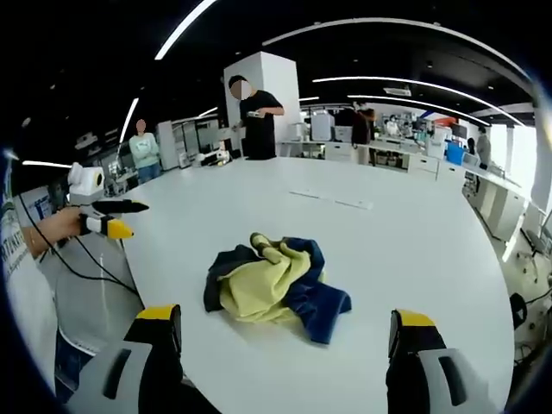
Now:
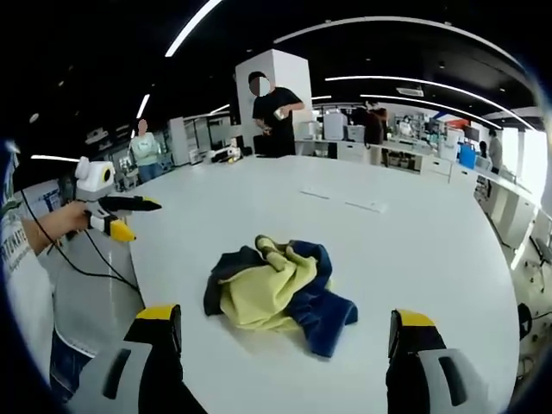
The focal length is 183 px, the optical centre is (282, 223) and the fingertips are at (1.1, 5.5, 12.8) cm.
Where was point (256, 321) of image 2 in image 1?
[255, 313]
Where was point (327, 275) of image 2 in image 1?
[320, 268]
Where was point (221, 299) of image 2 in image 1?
[220, 295]
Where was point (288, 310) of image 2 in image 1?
[286, 301]
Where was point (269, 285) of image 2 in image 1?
[267, 278]
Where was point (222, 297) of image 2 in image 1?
[221, 293]
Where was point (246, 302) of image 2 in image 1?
[245, 295]
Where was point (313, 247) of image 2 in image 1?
[305, 242]
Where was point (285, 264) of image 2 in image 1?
[280, 257]
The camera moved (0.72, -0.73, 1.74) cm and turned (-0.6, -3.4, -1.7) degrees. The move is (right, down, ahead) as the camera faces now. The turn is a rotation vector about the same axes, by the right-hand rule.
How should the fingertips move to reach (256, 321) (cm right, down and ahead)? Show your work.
Same point in image 1: (255, 313)
Lens distortion: too large to triangulate
Depth ≈ 21.0 cm
Right of the camera ≈ -3.3 cm
Down from the camera ≈ 12.6 cm
Offset = (right, down, depth) - fingertips = (-3.3, 12.6, 21.0) - (1.1, 5.5, 12.8) = (-4.4, 7.1, 8.2) cm
Is that point where the fingertips would close? no
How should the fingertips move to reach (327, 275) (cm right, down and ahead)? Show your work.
Same point in image 1: (320, 268)
Lens distortion: small
With the camera's turn undone = (320, 268) rotated by (0.6, 3.4, 1.7) degrees = (330, 268)
Shift in y = 268 - 275 = -7 px, too small to triangulate
Depth ≈ 23.6 cm
Right of the camera ≈ 6.1 cm
Down from the camera ≈ 7.1 cm
Offset = (right, down, depth) - fingertips = (6.1, 7.1, 23.6) - (1.1, 5.5, 12.8) = (5.0, 1.6, 10.8) cm
Is that point where the fingertips would close? no
